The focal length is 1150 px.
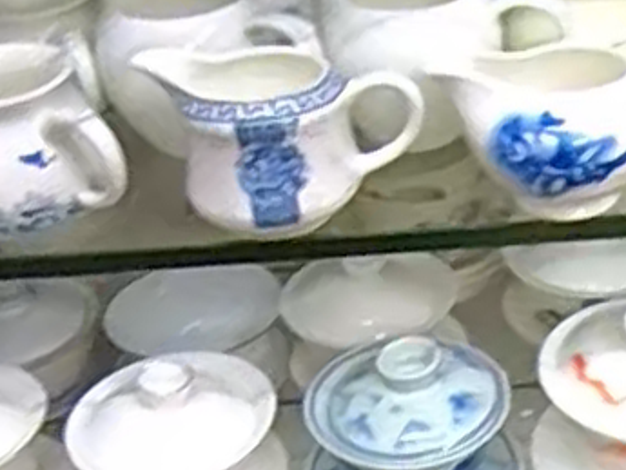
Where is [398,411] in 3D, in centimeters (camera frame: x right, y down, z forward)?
(3.8, 7.9, 51.3)

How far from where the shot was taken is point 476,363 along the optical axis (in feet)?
1.734

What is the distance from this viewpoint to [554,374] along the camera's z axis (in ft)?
1.728

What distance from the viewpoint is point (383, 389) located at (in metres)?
0.519

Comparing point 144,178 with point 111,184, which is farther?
point 144,178

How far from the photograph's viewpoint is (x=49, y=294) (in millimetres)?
647

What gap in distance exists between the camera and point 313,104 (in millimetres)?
434

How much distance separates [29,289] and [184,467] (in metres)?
0.178

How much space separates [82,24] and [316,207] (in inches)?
6.74

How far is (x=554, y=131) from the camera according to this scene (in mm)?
416

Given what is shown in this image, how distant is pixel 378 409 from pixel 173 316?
194 millimetres

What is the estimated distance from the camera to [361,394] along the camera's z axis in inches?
20.80

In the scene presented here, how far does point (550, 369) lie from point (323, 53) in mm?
179

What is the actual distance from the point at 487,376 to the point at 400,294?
0.093 metres

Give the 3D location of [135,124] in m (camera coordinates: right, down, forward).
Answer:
(-0.079, -0.050, 0.533)

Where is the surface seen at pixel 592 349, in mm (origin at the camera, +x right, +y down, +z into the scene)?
(131, 53, 528)

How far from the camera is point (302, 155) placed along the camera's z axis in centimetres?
43.4

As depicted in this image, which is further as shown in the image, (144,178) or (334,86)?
(144,178)

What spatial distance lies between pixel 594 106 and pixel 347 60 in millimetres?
111

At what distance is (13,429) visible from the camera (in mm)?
540
